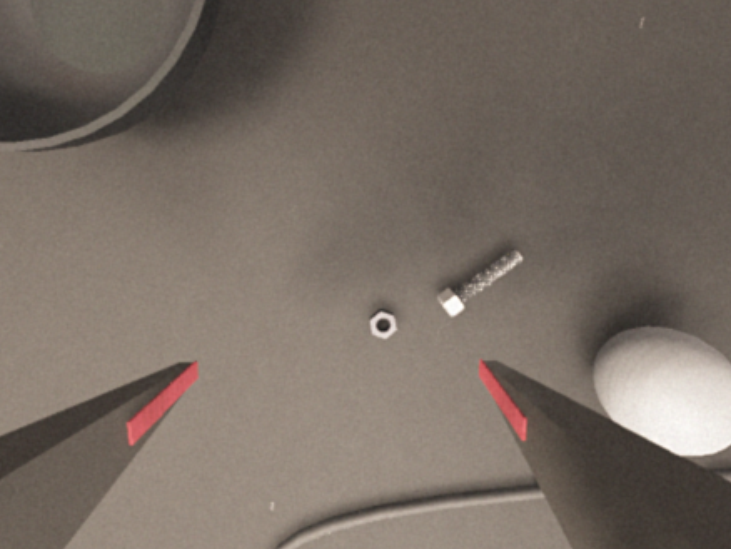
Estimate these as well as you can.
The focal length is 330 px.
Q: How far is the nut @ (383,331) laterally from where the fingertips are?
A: 1.9 centimetres right
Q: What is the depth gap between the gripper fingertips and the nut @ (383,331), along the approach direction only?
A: 5.5 centimetres
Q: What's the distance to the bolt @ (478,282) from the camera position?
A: 17.5 centimetres
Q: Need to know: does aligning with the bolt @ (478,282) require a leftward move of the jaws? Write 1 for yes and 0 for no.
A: 0
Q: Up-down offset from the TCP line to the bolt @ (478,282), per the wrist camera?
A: 2.1 centimetres up
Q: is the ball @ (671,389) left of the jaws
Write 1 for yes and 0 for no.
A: 0
